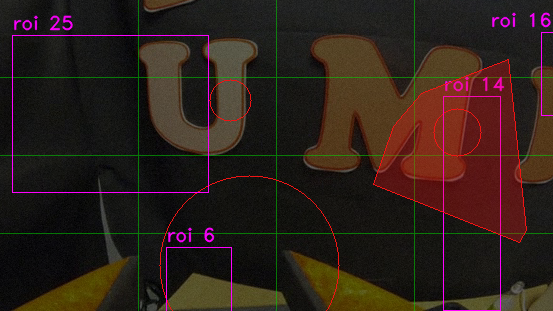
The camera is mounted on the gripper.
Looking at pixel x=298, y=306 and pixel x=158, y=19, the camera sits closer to pixel x=298, y=306.
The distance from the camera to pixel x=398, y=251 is 63.0 centimeters.
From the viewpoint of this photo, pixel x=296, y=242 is 71.0 centimeters away.
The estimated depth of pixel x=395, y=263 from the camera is 63.7 centimeters.
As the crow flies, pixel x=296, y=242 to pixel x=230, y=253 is 20.3 centimeters.
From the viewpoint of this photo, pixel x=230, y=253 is 79.5 centimeters away.
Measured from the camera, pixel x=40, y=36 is 58.9 centimeters away.
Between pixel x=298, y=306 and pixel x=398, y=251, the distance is 60.3 centimeters.
